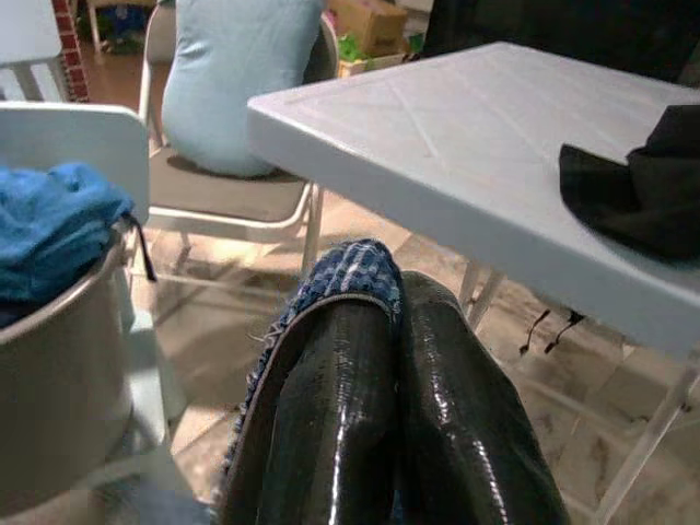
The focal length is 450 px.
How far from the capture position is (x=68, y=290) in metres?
0.40

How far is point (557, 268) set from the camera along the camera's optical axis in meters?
0.29

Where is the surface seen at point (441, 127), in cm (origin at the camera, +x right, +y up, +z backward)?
(8.4, 13.3, -43.6)

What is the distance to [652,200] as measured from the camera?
0.30 metres

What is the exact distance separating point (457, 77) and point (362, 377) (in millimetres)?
644

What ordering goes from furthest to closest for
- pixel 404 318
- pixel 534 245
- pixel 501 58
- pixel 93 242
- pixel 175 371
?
pixel 175 371 → pixel 501 58 → pixel 93 242 → pixel 534 245 → pixel 404 318

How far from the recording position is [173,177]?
3.045 ft

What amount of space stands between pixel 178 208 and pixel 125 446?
1.420 ft

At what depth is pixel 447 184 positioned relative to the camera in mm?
333

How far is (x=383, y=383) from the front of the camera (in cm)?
6.2

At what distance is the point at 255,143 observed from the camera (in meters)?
0.40

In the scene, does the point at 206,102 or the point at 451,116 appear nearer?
the point at 451,116

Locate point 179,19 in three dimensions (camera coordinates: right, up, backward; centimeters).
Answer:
(-36.3, 50.5, -91.6)

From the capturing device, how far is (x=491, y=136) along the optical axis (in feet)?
1.46

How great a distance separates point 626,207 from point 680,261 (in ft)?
0.17

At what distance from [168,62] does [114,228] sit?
666mm

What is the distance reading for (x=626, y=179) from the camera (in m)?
0.32

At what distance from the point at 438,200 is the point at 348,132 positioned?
0.11 metres

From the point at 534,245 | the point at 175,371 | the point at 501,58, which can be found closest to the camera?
the point at 534,245

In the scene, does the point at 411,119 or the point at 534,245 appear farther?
the point at 411,119

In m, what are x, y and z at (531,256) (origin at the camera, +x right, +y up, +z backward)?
(0.118, 0.005, -0.300)

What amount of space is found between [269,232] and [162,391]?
1.089 ft

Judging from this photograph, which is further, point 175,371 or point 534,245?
point 175,371
